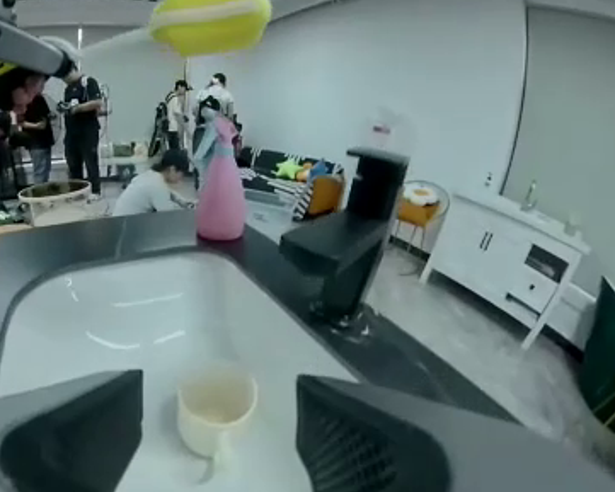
Query: What depth would a depth sensor at the camera report for the spot at <21, 329>?
Result: 0.15 m
Query: The spot at <77, 235> is how far from the camera?
Result: 0.32 m
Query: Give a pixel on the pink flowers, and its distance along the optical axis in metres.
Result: Not in frame
Query: depth of the black faucet
Result: 0.18 m
